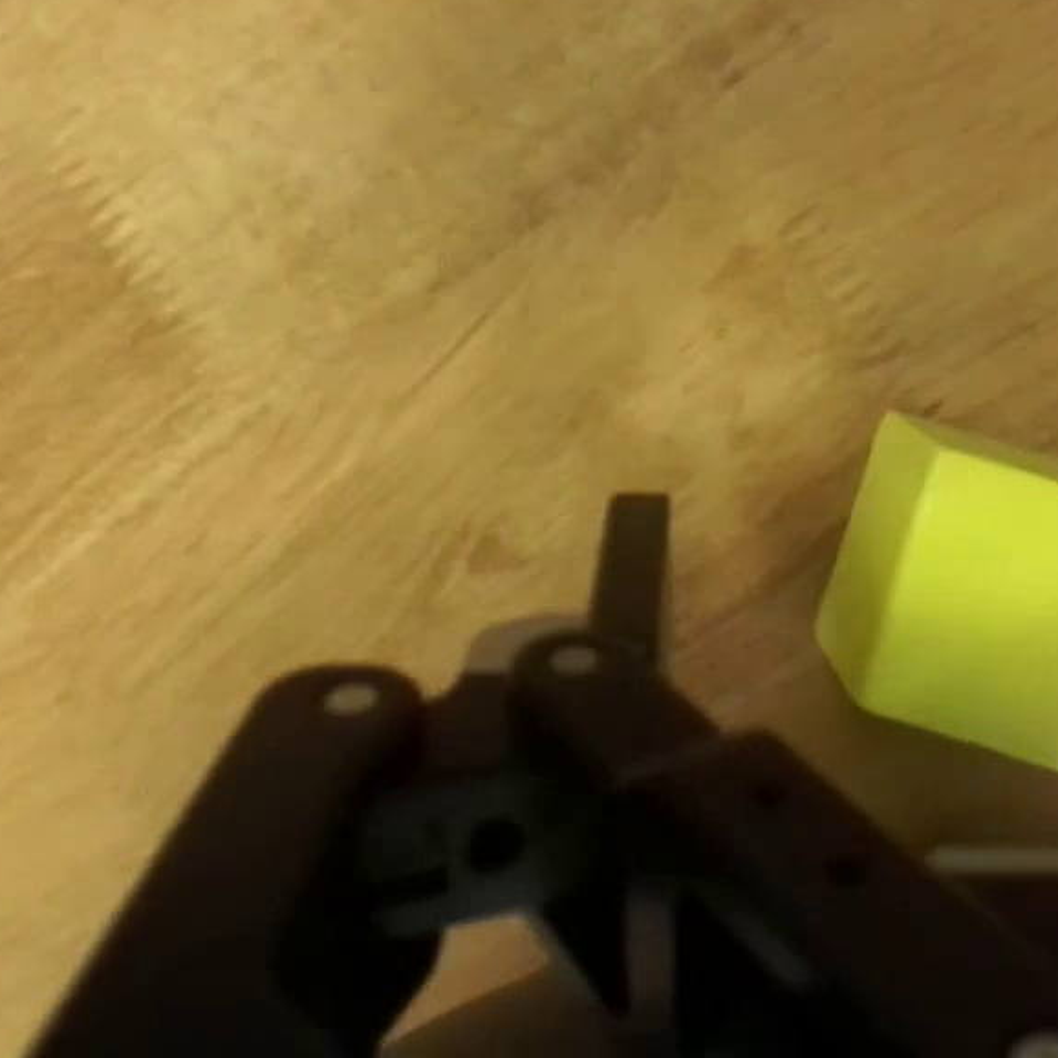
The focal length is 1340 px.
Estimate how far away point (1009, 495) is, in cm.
15.9
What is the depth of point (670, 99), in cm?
18.6
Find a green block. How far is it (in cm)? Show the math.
Position in the image: (993, 551)
Endpoints: (934, 730), (1024, 454)
Apparent span = sqrt((1024 - 934)^2 + (730 - 454)^2) = 290 px
Actual span: about 3.5 cm
Distance = focal length * actual span / apparent span = 1340 * 3.5 / 290 = 16.2 cm
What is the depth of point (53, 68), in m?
0.193
